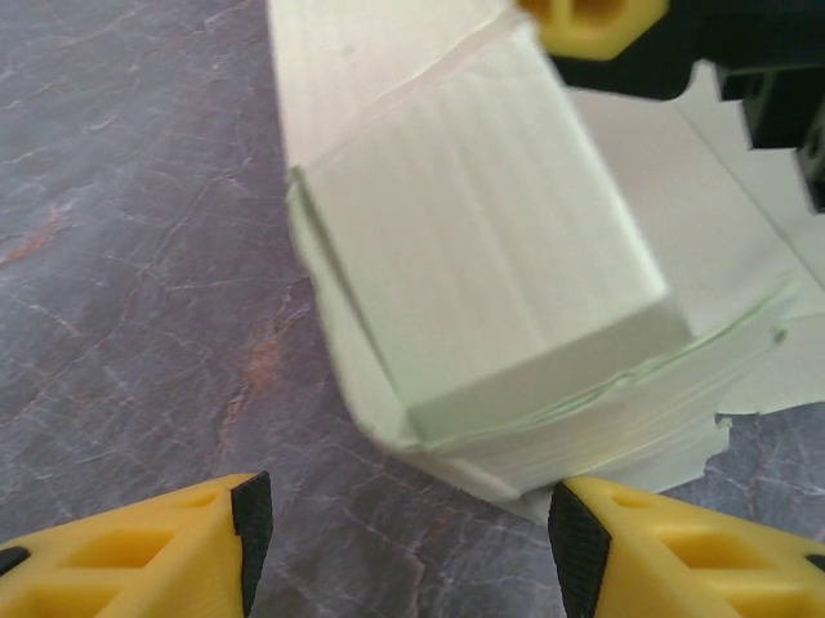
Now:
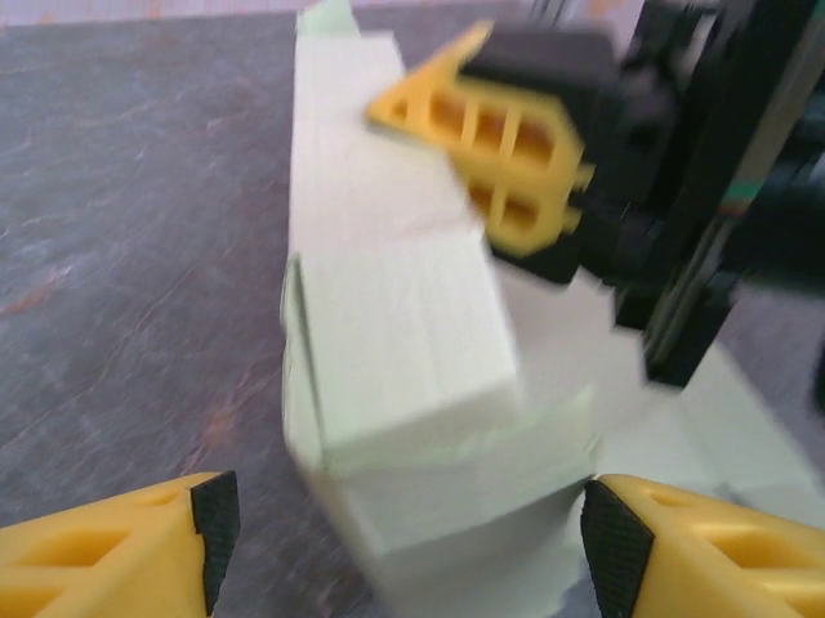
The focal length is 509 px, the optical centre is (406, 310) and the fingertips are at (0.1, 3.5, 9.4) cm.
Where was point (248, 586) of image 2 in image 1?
[321, 543]
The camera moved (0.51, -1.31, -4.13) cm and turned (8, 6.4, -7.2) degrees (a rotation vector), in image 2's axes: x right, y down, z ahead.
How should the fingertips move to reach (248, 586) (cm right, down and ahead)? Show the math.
Same point in image 1: (321, 543)
Lens distortion: small
Corrected for the turn = (321, 543) rotated by (-8, -6.4, 7.2) degrees = (215, 626)
Parallax in y = 626 − 586 = 40 px
Pixels from centre = 626 − 310 = 316 px
Depth = (focal length × move down − pixels from centre × move ahead) / parallax = (509 × (-1.31) − 316 × (-4.13)) / 40 = (-666.79 − (-1305.08)) / 40 = 638.29 / 40 = 16.0 cm
Right of the camera ≈ -5.1 cm
Down from the camera ≈ 8.8 cm
Offset = (right, down, depth) − fingertips = (-5.1, 8.8, 16.0) − (0.1, 3.5, 9.4) = (-5.2, 5.3, 6.6) cm
Between the fingers? no
